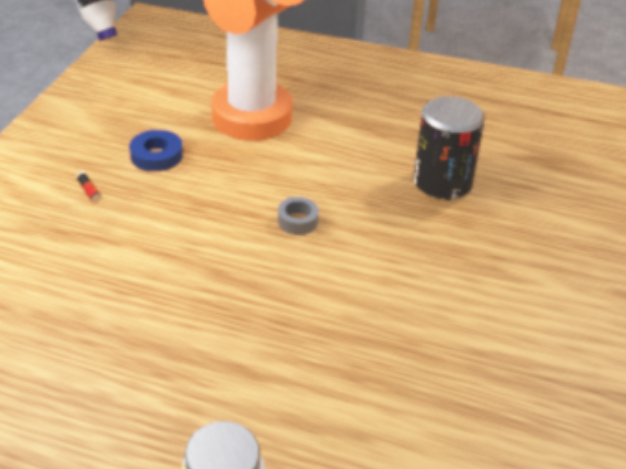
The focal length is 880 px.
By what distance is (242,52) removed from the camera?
3.635 ft

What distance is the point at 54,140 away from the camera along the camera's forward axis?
1.16 metres

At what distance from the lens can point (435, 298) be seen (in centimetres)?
97.4

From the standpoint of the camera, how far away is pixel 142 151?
1116mm

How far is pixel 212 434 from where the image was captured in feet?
2.34

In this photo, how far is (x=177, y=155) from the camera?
112.1cm

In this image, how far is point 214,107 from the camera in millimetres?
1175

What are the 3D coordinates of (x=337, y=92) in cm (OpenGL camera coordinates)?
(3.6, 20.8, -127.4)

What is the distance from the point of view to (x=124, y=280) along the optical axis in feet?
3.18

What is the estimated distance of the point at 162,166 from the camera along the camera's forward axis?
111.3 centimetres
